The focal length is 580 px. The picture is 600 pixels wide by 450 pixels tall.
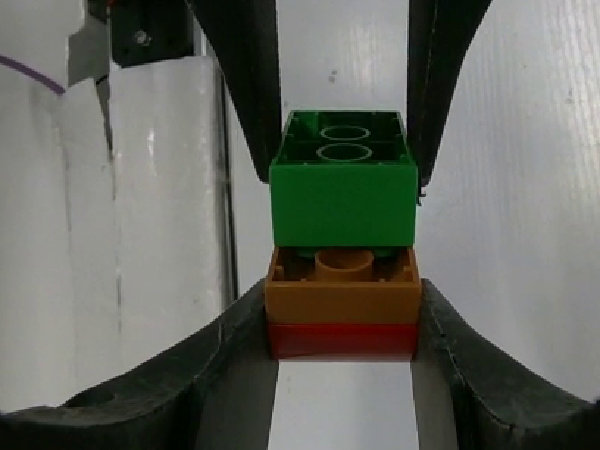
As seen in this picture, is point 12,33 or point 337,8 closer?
point 337,8

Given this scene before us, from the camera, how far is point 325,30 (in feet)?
1.369

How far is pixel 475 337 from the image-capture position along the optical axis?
99mm

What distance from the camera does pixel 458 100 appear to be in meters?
0.377

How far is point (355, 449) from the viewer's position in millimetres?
385

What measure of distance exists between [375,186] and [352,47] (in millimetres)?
309

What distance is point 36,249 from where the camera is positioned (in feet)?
1.682

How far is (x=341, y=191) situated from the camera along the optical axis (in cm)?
12.5

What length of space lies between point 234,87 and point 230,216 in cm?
32.4

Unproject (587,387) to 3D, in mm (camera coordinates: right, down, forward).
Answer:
(173, 99, 332)

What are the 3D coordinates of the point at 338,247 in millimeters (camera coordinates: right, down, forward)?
(9, 5, 132)

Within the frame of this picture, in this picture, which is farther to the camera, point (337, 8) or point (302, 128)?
point (337, 8)

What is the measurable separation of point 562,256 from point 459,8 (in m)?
0.287

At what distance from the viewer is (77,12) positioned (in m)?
0.516

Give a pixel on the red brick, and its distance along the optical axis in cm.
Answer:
[343,340], 12.4 cm

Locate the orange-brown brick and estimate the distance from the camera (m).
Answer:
(343, 288), 0.118 m

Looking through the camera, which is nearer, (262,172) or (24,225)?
(262,172)

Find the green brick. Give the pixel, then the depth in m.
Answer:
[343, 186], 0.124 m

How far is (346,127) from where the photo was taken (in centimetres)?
15.4

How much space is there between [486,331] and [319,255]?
0.857 ft
